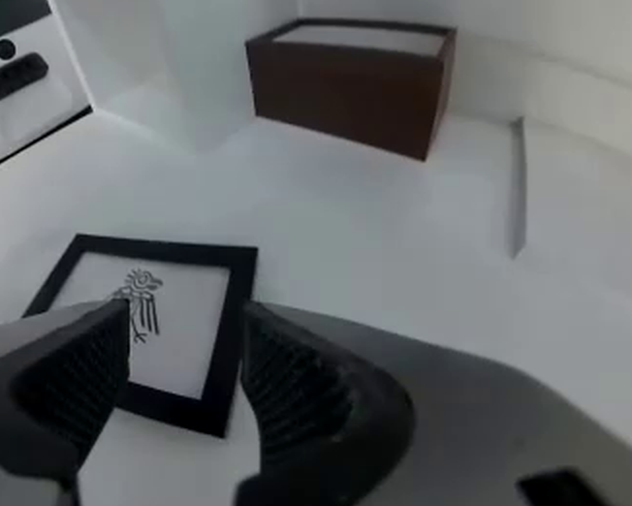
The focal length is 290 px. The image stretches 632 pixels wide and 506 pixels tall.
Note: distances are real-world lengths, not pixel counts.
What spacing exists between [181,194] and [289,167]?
0.352 ft

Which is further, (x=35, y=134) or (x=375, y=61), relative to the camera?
(x=35, y=134)

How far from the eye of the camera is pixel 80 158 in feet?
0.906

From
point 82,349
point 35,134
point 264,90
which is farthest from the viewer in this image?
point 35,134

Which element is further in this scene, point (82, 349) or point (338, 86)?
point (338, 86)

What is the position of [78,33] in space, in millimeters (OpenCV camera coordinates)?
(-333, -319, 249)

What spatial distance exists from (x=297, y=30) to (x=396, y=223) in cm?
26.4

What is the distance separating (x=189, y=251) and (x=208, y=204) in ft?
0.169

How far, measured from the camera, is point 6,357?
40 millimetres

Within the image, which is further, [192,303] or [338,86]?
[338,86]

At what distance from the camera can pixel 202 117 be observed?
0.859 ft

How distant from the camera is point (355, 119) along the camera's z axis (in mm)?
277

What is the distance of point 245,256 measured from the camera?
0.700 feet

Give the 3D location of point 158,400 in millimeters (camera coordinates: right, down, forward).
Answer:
(-79, 89, 151)

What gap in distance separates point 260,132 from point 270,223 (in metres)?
0.137

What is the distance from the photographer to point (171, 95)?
360mm

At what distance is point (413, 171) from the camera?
275 mm

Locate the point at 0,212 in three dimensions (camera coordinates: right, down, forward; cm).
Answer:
(-35.1, -1.9, 20.8)

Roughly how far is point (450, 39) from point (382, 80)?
0.317 feet

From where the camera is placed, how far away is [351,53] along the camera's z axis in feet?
0.736

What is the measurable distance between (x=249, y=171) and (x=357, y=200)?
0.104 meters

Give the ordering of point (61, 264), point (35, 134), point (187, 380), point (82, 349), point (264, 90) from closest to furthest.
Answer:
point (82, 349) < point (187, 380) < point (61, 264) < point (264, 90) < point (35, 134)

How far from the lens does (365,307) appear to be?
0.198 meters
